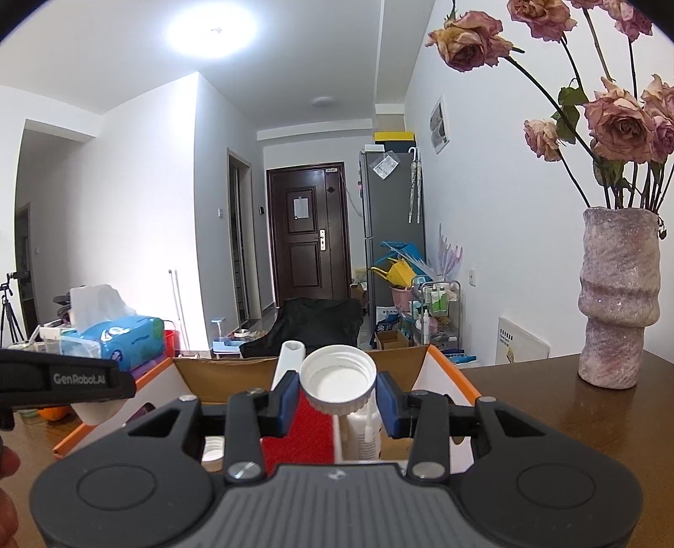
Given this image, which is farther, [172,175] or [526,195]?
[172,175]

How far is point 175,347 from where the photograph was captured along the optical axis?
258.8cm

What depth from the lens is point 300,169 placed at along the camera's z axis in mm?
4361

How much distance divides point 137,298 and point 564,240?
317.5 cm

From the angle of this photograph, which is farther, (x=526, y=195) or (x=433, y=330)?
(x=433, y=330)

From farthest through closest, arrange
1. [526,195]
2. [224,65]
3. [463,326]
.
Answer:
[224,65]
[463,326]
[526,195]

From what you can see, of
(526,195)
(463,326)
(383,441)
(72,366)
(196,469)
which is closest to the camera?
(196,469)

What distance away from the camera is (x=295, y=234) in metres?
4.577

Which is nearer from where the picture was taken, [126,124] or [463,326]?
[463,326]

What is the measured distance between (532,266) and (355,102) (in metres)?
3.382

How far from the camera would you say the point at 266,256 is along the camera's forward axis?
4428mm

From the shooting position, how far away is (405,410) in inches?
3.83

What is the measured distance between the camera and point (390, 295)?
2872 mm

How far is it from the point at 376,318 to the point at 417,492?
283.4 centimetres

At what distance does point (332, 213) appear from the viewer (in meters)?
4.486

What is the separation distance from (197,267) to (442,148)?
217.2 cm

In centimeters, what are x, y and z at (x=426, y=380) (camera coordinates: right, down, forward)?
(10.0, 8.6, 34.0)

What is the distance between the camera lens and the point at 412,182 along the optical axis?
270.8 cm

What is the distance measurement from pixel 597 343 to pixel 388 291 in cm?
257.4

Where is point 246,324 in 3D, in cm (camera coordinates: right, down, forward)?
(-109.2, 24.2, 361.5)

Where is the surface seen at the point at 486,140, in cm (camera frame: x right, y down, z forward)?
(70.0, -77.2, 121.3)

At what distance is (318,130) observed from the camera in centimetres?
401.1

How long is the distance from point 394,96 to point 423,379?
3.566 m
